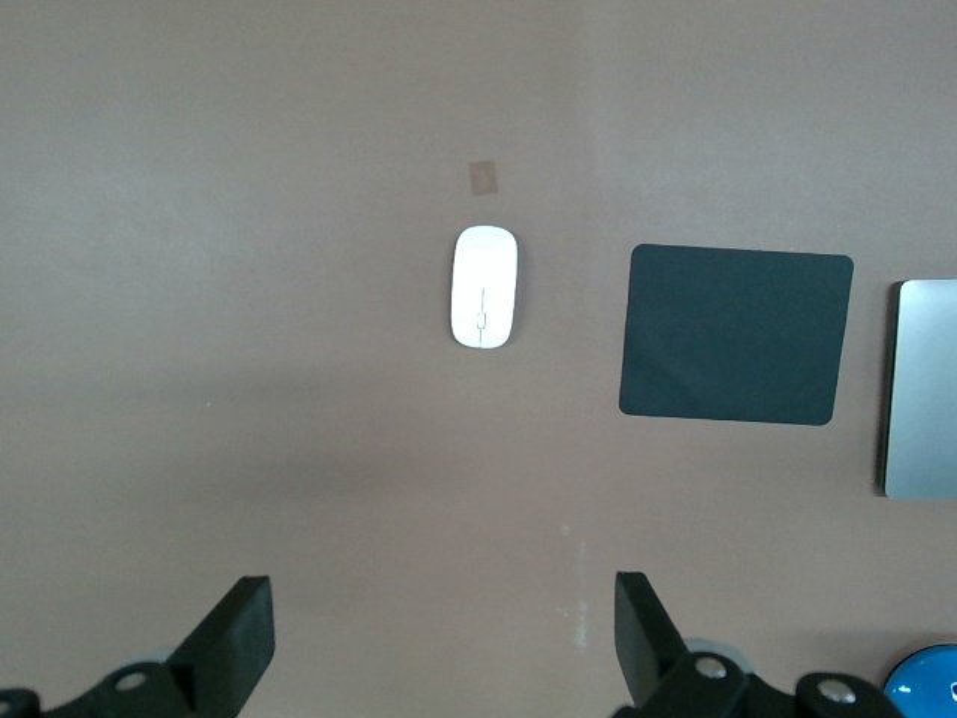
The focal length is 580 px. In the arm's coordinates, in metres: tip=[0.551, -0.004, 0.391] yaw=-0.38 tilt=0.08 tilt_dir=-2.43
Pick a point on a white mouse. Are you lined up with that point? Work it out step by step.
White mouse: pixel (486, 250)
Where the gripper would land: (488, 363)
Error right in the picture ≈ 0.002 m
Error up in the picture ≈ 0.106 m
Picture right, in the arm's axes = (cos(yaw), sin(yaw)) = (cos(-0.38), sin(-0.38)) = (0.929, -0.371)
Picture up, in the arm's axes = (-sin(yaw), cos(yaw)) = (0.371, 0.929)
Move = error right * picture right + error up * picture up = 0.002 * (0.929, -0.371) + 0.106 * (0.371, 0.929) = (0.041, 0.098) m
Goal = tip + move = (0.551, -0.004) + (0.041, 0.098) = (0.592, 0.094) m
Distance to move = sqrt(0.041^2 + 0.098^2) = 0.106 m
Lined up (within 0.02 m)? 0.106 >= 0.02, so no
